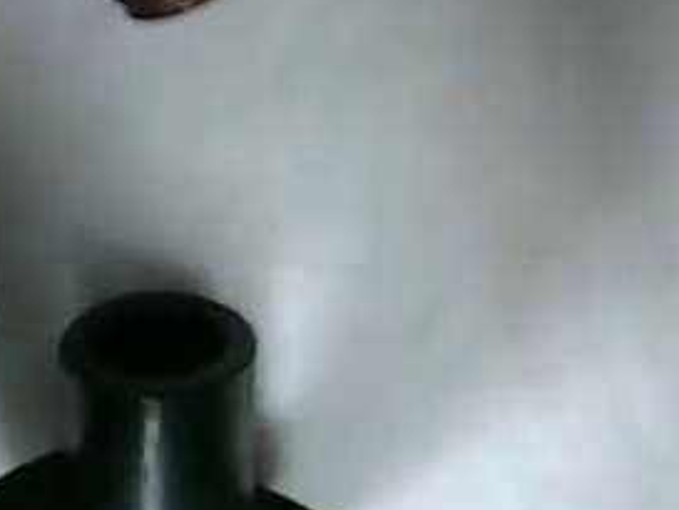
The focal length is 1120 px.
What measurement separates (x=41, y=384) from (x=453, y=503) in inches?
2.11

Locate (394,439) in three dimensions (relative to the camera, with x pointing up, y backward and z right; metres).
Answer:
(-0.022, -0.137, 0.007)

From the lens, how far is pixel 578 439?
0.453ft

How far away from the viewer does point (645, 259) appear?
128 millimetres

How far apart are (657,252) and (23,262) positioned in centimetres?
7.0

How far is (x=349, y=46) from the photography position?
0.383 ft

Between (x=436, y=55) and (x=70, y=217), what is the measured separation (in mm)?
43

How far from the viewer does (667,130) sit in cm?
12.2

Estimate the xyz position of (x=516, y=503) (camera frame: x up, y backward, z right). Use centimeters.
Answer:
(-3.1, -14.2, 2.2)

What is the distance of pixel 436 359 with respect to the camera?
5.23 inches

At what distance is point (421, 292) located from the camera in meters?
0.13

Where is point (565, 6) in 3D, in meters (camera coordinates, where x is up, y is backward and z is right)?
(0.024, -0.116, 0.022)

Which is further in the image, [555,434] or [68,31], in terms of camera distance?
[555,434]

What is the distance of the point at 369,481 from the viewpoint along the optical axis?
5.50 inches

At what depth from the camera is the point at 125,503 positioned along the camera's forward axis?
11.0cm

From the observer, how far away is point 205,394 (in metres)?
0.11

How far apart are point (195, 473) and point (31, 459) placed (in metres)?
0.04

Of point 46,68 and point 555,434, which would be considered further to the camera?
point 555,434
